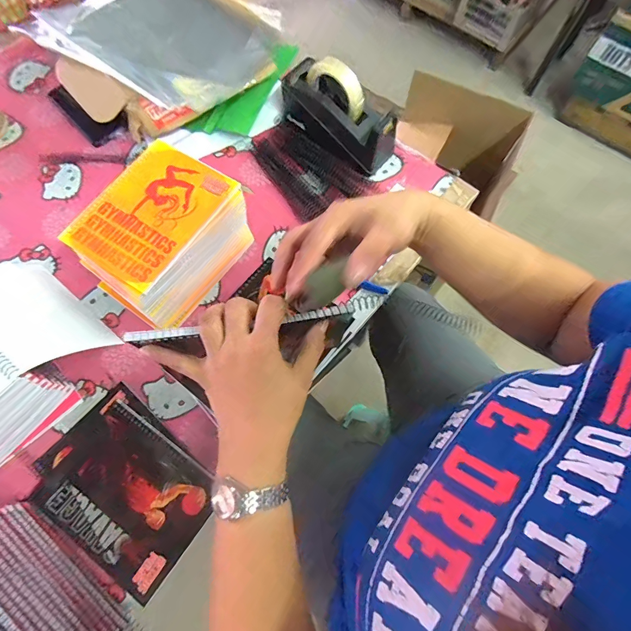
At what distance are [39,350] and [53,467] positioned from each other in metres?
0.161

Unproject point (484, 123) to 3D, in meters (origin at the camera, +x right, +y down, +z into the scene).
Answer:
(0.476, -0.541, 1.041)

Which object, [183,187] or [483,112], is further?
[483,112]

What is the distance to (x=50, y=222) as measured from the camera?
1.997 feet

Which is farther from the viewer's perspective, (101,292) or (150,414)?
(101,292)

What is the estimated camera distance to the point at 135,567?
433 millimetres

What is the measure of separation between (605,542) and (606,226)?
2.031 meters

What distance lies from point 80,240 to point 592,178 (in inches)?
77.26

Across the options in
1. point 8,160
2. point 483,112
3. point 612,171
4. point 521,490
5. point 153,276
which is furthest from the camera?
point 612,171

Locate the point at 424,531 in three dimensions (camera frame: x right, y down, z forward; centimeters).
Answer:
(7.1, 14.2, 24.2)

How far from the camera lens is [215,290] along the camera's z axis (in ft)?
1.892

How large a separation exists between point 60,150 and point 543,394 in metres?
0.805

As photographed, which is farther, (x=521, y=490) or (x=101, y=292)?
(x=101, y=292)

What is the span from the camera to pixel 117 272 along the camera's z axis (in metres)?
0.460

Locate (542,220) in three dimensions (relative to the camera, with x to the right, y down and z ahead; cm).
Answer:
(110.2, -46.0, 179.3)

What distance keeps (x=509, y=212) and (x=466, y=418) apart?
71.99 inches

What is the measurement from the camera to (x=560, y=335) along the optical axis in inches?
14.97

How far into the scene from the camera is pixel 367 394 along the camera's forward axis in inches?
45.38

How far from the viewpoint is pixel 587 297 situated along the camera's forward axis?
1.190 ft

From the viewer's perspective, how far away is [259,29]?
0.652m

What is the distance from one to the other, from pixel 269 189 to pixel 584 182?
166.5 cm

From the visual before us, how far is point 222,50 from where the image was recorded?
634 millimetres

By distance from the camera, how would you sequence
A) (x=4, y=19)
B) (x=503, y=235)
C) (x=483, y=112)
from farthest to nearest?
(x=4, y=19)
(x=483, y=112)
(x=503, y=235)
